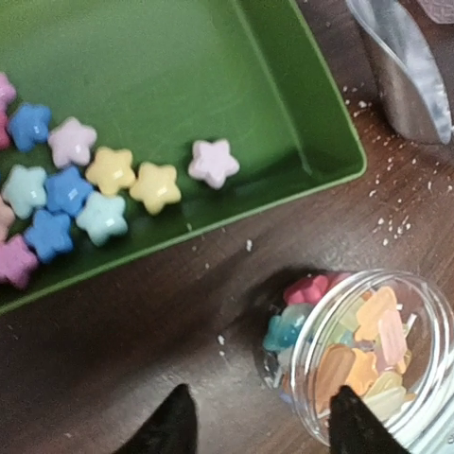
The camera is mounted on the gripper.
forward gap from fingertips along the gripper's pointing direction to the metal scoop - 9.1 centimetres
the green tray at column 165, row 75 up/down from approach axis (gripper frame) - 10.3 centimetres up
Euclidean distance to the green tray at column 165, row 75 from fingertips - 15.8 centimetres
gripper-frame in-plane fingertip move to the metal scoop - 7.1 centimetres right / 10.2 centimetres up
